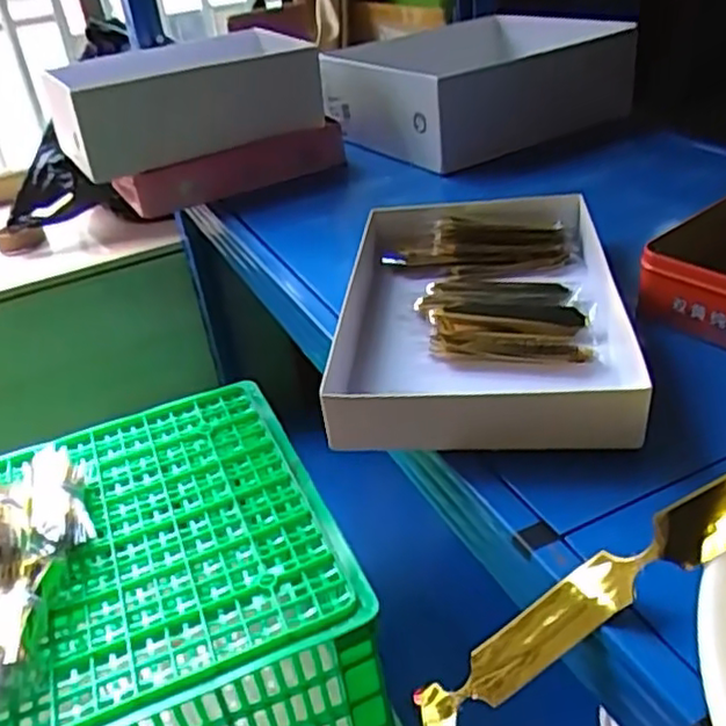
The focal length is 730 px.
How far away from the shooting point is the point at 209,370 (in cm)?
138.9

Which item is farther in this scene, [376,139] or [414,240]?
[376,139]

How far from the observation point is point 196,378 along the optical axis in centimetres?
139.1

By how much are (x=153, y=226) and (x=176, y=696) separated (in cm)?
90.7

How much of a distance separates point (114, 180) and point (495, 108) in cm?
49.5

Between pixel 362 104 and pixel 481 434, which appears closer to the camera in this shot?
pixel 481 434

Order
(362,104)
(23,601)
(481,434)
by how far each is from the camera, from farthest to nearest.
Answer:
1. (362,104)
2. (23,601)
3. (481,434)

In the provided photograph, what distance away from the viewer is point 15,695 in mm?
630

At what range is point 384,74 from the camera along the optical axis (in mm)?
985

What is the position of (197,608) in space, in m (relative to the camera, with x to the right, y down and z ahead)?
(-0.159, 0.237, 0.706)

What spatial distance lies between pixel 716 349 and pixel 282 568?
1.488 ft

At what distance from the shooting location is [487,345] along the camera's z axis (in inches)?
22.07

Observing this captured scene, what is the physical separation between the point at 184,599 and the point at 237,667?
0.334ft

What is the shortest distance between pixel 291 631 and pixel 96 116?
611 mm

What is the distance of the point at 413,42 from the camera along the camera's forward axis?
3.709 ft

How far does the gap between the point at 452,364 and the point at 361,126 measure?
1.964 ft

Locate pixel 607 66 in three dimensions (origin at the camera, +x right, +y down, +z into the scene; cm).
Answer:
(33.0, -40.0, 98.9)

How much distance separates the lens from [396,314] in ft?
2.070

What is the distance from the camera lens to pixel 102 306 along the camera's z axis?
1.273 meters

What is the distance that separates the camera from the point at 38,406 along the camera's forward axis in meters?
1.335

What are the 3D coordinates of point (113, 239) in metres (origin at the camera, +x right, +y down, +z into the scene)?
(-0.462, -0.228, 1.353)

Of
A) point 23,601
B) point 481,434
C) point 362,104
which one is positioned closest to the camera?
point 481,434
